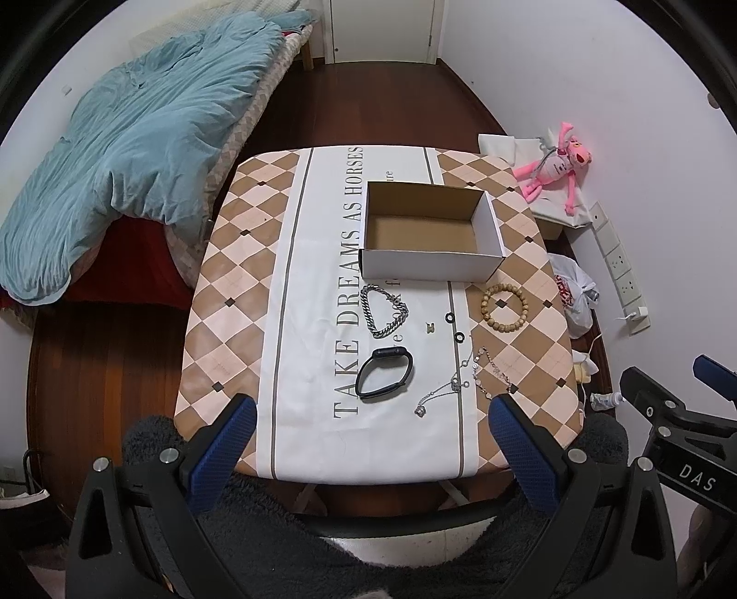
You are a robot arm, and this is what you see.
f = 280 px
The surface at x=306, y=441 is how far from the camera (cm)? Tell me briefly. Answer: 30.4 cm from the camera.
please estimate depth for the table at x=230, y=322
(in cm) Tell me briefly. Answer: Close to 35.8 cm.
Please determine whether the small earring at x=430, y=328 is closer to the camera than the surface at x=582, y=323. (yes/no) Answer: Yes.
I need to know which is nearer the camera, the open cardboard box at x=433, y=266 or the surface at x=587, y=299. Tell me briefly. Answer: The open cardboard box at x=433, y=266 is closest.
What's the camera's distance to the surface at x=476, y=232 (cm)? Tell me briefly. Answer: 40.9 cm, roughly.
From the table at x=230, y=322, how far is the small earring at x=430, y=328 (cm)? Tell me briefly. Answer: That's roughly 27.1 cm.
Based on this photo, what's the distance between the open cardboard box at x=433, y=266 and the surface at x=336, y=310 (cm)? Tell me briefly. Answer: They're about 13.7 cm apart.
